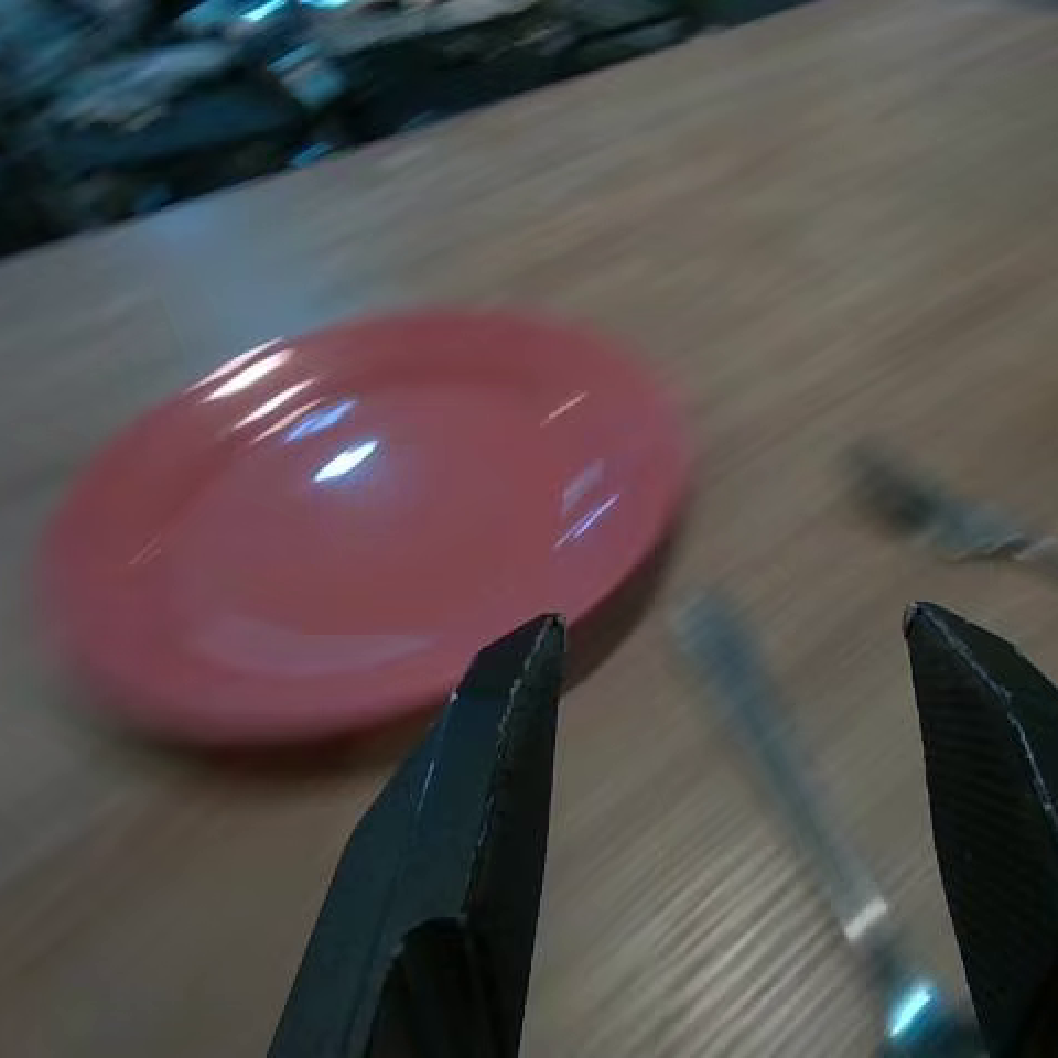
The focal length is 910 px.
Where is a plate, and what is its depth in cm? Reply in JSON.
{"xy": [285, 563], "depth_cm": 28.8}
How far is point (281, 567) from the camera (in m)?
0.286
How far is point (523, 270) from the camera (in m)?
0.442
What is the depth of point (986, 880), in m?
0.083
